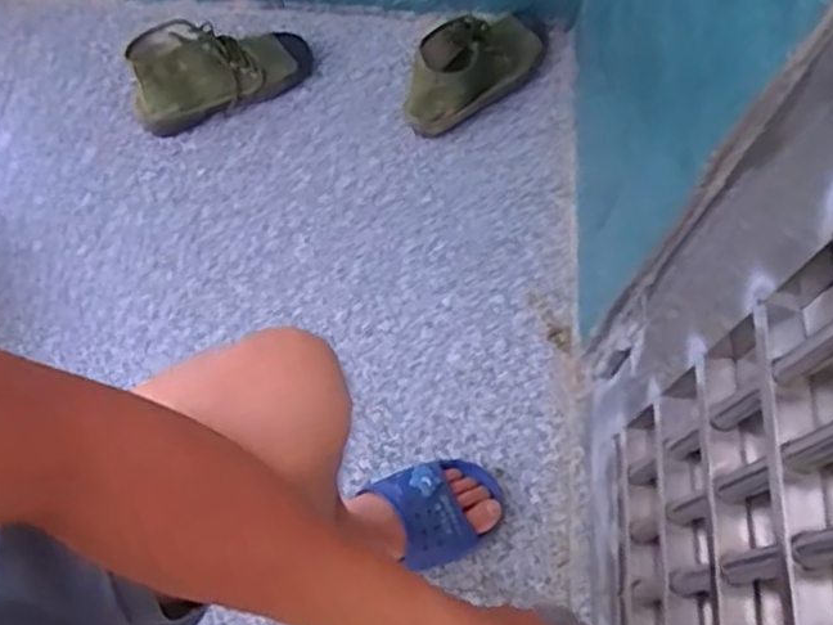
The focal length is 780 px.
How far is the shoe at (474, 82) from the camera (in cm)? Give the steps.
Opposite edges: (404, 114), (544, 28)
Real size parallel to the image plane ≈ 22.6 cm
Size in pixels = √((544 - 404)² + (114 - 28)²) = 164 px
Distance = focal length · real size / size in pixels = 780 · 22.6 / 164 = 107.5 cm
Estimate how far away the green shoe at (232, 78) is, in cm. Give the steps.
Opposite edges: (134, 108), (308, 43)
Real size parallel to the image plane ≈ 25.4 cm
Size in pixels = √((308 - 134)² + (108 - 43)²) = 186 px
Distance = focal length · real size / size in pixels = 780 · 25.4 / 186 = 106.5 cm
